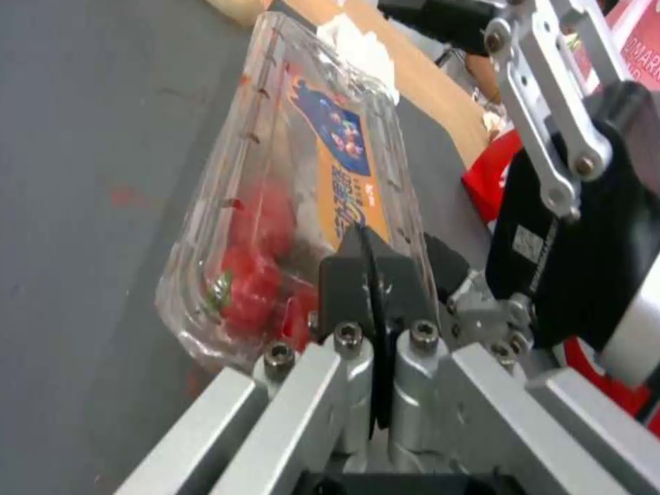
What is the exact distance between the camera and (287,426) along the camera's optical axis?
6.8cm

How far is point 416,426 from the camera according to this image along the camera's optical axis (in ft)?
0.307

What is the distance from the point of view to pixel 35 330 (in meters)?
0.098

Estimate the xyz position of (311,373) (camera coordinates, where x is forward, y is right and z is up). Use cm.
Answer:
(8.1, -0.4, -2.2)

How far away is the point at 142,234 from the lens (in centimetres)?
13.2

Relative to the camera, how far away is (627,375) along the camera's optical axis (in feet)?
0.371

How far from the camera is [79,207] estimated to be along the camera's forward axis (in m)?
0.123

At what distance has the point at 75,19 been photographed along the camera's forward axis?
16.7 centimetres

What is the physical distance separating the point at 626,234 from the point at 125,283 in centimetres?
16.6

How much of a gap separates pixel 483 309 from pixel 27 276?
0.177 metres

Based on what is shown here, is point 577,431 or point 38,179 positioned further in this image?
point 38,179

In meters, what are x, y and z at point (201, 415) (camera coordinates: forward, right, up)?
(0.074, -0.028, -0.027)

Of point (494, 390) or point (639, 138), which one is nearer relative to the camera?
point (494, 390)

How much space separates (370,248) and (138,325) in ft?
0.275

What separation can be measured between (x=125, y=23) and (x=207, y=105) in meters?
0.055

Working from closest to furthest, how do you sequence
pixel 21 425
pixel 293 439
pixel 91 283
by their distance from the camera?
1. pixel 293 439
2. pixel 21 425
3. pixel 91 283

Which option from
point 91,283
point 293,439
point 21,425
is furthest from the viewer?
point 91,283

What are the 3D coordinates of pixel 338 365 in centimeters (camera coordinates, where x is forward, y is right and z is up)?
(8.5, 0.2, -2.2)

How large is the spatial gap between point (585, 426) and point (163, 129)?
17.9cm

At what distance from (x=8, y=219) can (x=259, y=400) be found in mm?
95

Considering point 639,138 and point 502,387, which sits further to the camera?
point 639,138

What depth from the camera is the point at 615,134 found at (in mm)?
101

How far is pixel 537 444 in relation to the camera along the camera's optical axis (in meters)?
0.062
